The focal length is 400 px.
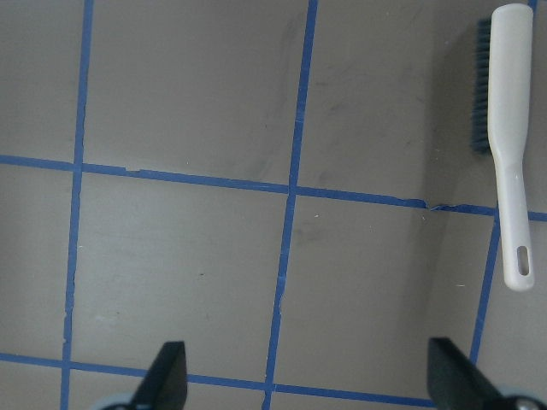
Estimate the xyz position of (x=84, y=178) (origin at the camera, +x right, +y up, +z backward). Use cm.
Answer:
(-22.2, 2.7, -45.2)

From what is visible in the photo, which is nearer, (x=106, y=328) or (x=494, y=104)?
(x=494, y=104)

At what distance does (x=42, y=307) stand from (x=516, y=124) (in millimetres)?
561

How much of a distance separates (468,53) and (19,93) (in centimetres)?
50.2

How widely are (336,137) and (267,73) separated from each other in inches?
4.12

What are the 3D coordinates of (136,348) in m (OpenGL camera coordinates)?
(-0.171, -0.176, -0.474)

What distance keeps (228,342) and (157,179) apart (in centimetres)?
20.9

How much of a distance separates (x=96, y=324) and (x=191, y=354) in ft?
0.390

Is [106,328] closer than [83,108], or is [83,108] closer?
[83,108]

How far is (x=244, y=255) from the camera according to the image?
46.1cm

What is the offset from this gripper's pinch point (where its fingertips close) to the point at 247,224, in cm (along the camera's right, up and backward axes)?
(-4.7, 3.5, -29.7)

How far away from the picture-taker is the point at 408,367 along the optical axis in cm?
47.5

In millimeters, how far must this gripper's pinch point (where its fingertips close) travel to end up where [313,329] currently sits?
325

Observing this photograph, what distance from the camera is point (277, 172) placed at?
1.476 ft

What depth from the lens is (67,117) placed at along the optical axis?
0.444 meters

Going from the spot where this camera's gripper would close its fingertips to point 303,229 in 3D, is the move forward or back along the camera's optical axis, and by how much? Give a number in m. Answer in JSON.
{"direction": "forward", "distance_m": 0.297}

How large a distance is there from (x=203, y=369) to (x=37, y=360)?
20.4 cm

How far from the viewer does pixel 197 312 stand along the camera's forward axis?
1.537 feet

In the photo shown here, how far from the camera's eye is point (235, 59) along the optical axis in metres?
0.436

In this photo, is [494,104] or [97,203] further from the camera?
[97,203]

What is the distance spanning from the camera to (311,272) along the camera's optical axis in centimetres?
46.2

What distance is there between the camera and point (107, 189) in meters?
0.453

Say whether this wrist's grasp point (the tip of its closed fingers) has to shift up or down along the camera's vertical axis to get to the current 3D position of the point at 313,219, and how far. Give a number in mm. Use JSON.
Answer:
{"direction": "up", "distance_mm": 40}

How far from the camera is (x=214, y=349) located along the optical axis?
1.554 feet

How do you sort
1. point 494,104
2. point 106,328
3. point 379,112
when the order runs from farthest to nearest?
point 106,328 → point 379,112 → point 494,104

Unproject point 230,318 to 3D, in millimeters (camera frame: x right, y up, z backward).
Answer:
(-57, -138, -469)

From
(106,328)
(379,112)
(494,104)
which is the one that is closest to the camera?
(494,104)
